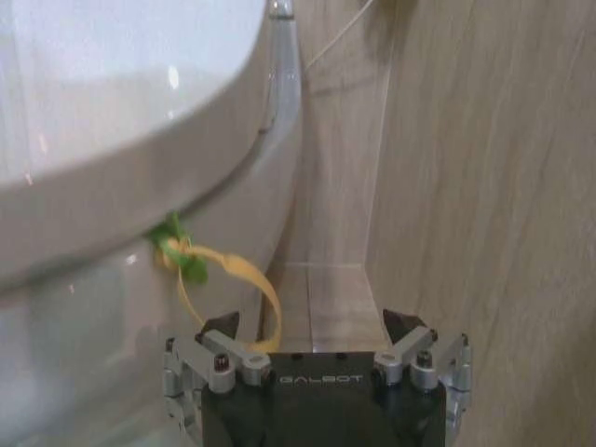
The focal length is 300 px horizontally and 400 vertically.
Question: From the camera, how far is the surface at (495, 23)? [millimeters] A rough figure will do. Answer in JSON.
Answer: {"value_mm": 389}

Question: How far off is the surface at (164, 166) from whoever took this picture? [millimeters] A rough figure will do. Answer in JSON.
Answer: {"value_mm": 207}

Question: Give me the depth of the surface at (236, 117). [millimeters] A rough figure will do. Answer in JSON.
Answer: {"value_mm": 277}

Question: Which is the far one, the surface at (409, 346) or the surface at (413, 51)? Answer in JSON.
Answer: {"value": "surface at (413, 51)"}

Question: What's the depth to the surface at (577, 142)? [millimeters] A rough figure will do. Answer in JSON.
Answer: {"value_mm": 269}

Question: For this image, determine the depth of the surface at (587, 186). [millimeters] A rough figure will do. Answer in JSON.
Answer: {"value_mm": 258}

